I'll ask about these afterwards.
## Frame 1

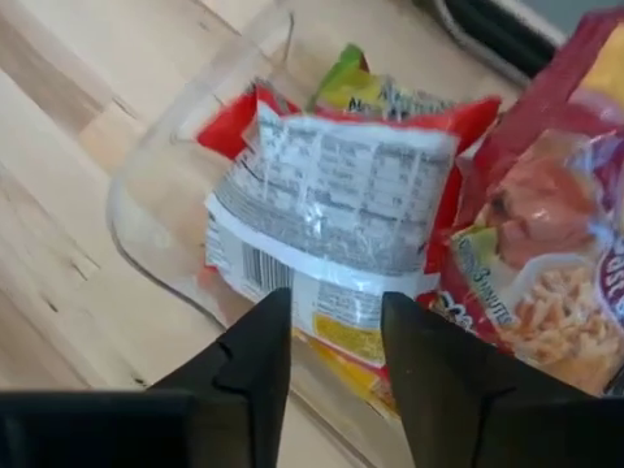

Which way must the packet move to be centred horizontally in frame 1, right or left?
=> left
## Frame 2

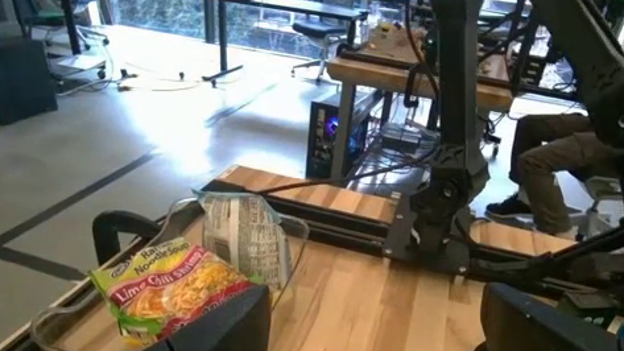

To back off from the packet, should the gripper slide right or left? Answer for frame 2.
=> right
